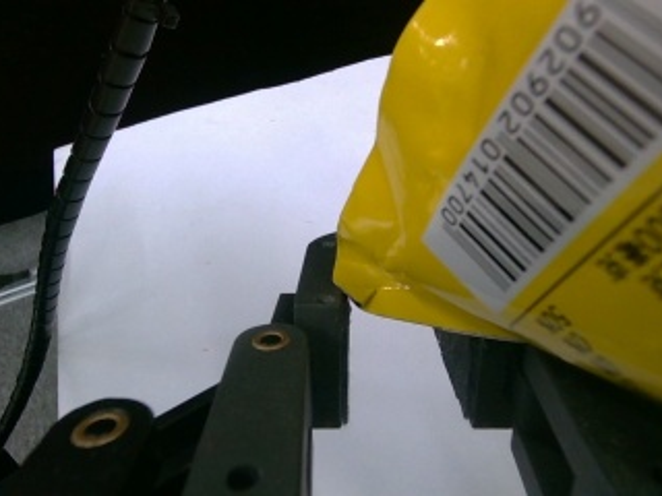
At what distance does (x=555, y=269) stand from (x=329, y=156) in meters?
0.296

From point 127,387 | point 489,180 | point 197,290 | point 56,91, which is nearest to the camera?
point 489,180

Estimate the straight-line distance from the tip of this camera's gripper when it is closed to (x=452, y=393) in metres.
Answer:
0.123

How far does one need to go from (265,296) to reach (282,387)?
200mm

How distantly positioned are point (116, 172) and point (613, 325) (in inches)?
14.36

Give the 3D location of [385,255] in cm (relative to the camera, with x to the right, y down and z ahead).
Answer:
(0.9, 0.1, 7.3)

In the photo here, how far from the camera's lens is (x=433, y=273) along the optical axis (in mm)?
67

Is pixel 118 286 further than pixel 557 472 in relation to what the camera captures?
Yes

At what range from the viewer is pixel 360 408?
0.211 metres

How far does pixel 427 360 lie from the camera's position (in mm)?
222

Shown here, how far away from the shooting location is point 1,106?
939 millimetres

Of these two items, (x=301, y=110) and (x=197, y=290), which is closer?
(x=197, y=290)

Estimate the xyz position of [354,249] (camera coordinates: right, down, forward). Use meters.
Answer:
(0.004, 0.000, 0.078)

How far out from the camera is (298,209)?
303 millimetres

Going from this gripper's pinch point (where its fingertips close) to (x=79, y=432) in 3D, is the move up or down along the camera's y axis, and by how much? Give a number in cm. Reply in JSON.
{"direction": "down", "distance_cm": 1.8}

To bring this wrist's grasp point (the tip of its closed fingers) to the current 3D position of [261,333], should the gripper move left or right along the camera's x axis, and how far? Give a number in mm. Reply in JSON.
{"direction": "left", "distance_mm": 27}

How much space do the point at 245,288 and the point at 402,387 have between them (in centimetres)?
10.8

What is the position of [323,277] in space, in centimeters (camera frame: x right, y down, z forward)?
(-0.1, 0.6, 8.8)

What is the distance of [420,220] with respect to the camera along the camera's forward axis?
0.065 metres

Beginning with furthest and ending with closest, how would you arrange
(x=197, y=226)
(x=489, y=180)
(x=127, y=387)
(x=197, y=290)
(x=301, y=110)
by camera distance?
(x=301, y=110) > (x=197, y=226) > (x=197, y=290) > (x=127, y=387) > (x=489, y=180)

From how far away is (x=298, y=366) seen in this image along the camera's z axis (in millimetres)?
68

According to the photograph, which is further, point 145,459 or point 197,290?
point 197,290

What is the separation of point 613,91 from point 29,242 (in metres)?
1.479

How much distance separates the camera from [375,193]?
7.4 centimetres

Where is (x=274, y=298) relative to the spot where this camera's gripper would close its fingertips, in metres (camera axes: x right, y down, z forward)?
(-0.047, 0.022, 0.146)

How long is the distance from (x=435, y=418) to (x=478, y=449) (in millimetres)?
22

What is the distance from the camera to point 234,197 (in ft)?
1.044
